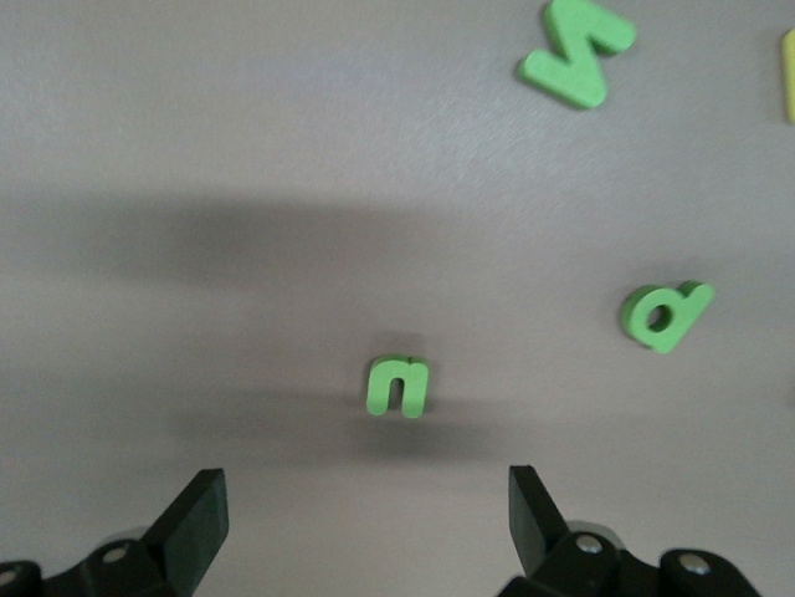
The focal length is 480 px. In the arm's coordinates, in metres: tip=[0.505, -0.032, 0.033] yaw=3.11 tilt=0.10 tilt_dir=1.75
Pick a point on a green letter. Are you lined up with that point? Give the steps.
Green letter: at (378, 388)
Spot straight below the gripper: (371, 423)
Gap right in the picture ~ 0.003 m
Gap up in the picture ~ 0.019 m
Picture right, in the arm's axes = (cos(yaw), sin(yaw)) = (cos(3.11), sin(3.11)) = (-1.000, 0.032)
Picture up, in the arm's axes = (-sin(yaw), cos(yaw)) = (-0.032, -1.000)
Move = gap right * picture right + gap up * picture up = 0.003 * (-1.000, 0.032) + 0.019 * (-0.032, -1.000) = (-0.004, -0.019) m
Target = tip + move = (0.505, -0.032) + (-0.004, -0.019) = (0.501, -0.051) m
Length of the move = sqrt((-0.004)**2 + (-0.019)**2) = 0.019 m
Lined up (within 0.02 m)? 0.019 < 0.02, so yes
